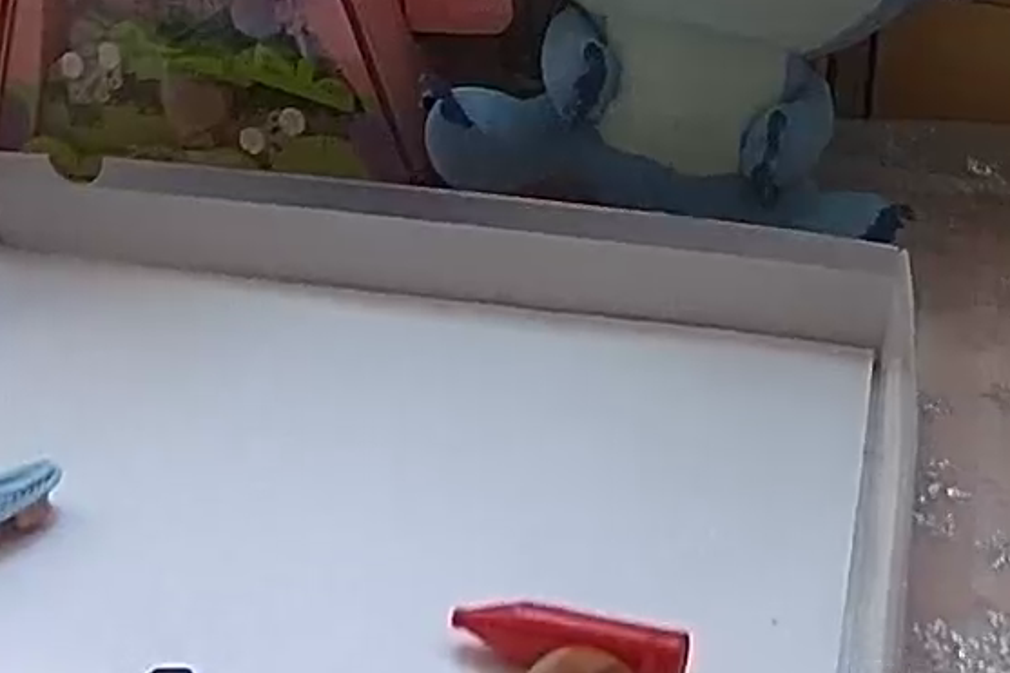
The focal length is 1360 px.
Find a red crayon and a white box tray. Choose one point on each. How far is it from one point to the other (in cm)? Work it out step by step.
Red crayon: at (517, 626), depth ≈ 25.9 cm
White box tray: at (325, 414), depth ≈ 34.5 cm
Gap across the image ≈ 6.4 cm
Depth gap = 34.5 - 25.9 = 8.6 cm
Distance = sqrt(gap across the image^2 + depth gap^2) = sqrt(6.4^2 + 8.6^2) = 10.7 cm
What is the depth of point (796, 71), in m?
0.429
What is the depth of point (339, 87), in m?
0.462
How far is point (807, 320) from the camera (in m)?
0.379
